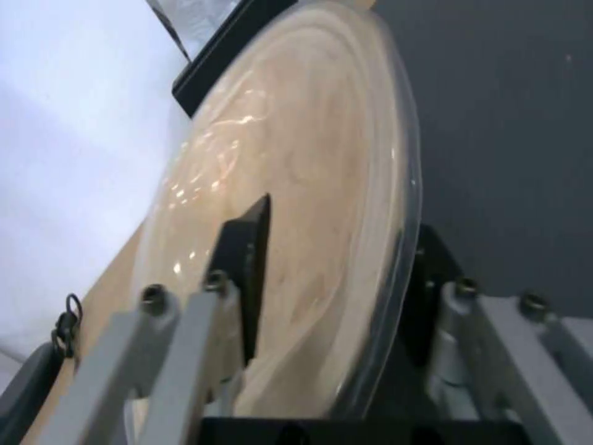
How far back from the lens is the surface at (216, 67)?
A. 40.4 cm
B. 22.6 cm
A. 40.4 cm
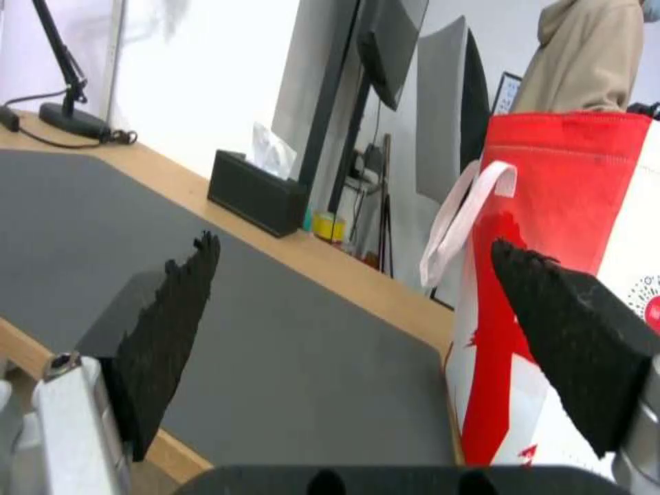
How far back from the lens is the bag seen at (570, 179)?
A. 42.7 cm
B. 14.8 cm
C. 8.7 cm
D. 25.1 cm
D. 25.1 cm
